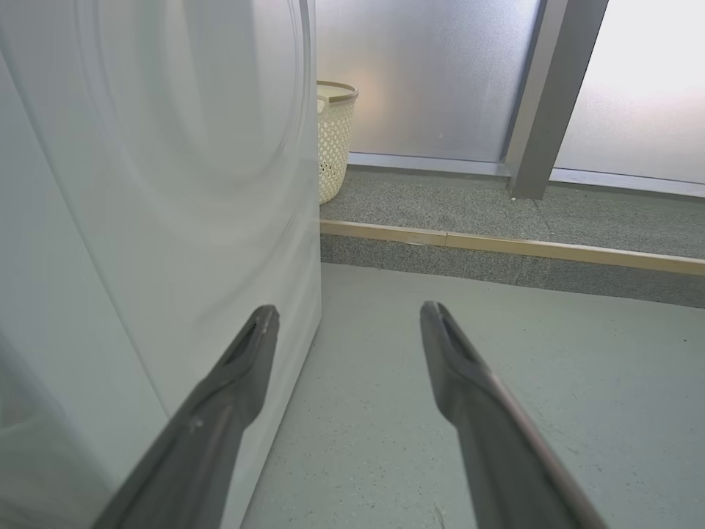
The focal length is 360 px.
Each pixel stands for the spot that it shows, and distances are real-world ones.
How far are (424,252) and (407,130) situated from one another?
0.389 metres

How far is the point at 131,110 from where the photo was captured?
18.0cm

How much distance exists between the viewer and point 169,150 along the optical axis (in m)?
0.213

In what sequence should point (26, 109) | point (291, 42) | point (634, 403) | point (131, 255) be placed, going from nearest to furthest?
point (26, 109) < point (131, 255) < point (291, 42) < point (634, 403)

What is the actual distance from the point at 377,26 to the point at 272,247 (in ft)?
2.513

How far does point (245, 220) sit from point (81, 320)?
0.175 meters

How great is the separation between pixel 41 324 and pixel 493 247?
841mm

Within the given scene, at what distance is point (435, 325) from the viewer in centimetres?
9.8

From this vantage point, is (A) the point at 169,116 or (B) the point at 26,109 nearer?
(B) the point at 26,109

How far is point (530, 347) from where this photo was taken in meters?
0.732

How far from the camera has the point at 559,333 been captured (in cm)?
76.6

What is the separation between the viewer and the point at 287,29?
342 mm

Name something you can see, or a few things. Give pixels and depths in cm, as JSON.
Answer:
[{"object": "raised grey stone step", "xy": [541, 221], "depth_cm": 90.4}, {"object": "cream perforated laundry hamper", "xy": [334, 139], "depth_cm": 81.2}]

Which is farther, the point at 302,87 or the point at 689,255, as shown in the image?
the point at 689,255

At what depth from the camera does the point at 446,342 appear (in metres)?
0.092

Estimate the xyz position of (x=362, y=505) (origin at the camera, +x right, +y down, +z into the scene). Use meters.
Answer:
(0.013, 0.325, 0.483)

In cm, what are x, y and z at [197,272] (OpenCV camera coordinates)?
(-11.5, 0.6, 26.6)

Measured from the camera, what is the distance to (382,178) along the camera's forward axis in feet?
3.541
